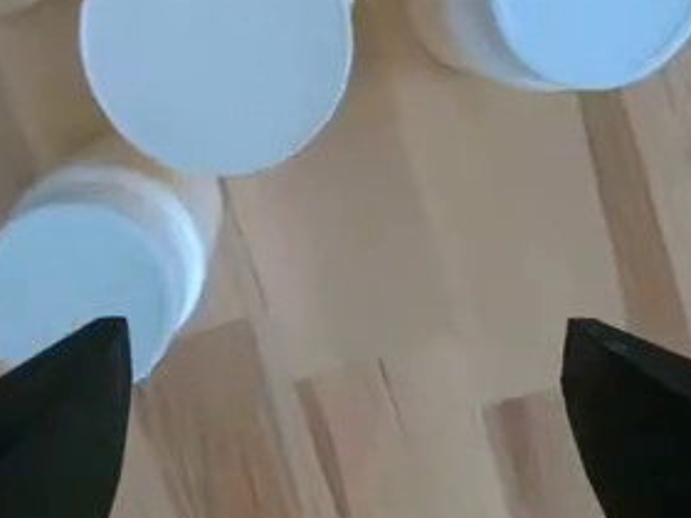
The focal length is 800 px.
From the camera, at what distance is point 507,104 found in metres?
0.199

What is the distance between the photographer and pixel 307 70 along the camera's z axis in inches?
5.06

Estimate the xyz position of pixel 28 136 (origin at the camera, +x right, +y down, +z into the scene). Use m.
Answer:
(-0.079, -0.031, 0.192)

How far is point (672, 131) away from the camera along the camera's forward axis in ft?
0.668

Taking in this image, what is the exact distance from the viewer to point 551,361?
0.220 m

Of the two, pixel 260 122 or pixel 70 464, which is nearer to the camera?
pixel 70 464

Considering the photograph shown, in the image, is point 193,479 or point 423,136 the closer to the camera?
point 423,136

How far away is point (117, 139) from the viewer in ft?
0.626

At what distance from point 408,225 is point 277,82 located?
0.277 ft

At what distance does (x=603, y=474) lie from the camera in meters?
0.099

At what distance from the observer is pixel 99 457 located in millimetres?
91

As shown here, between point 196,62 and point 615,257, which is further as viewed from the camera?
point 615,257

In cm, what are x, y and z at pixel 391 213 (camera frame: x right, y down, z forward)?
(1.1, -1.2, 20.5)

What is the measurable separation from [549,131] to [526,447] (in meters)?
0.087

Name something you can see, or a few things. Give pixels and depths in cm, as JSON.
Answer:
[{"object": "caps", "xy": [215, 33], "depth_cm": 12.5}]

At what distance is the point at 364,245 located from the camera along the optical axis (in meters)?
0.207

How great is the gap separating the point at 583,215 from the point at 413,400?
0.066 m

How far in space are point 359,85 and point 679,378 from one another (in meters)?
0.125
